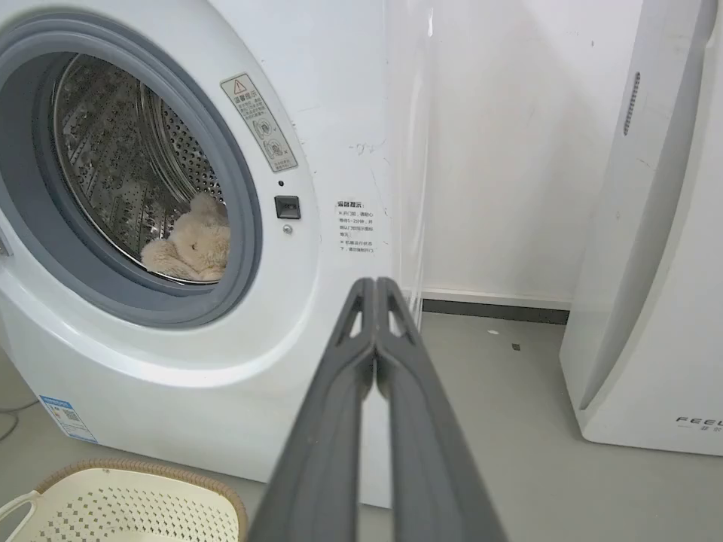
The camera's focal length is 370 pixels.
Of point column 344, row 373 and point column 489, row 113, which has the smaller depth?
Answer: point column 344, row 373
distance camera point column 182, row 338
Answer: 474 mm
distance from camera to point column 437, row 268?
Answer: 913 mm
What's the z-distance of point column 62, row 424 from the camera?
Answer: 649 mm
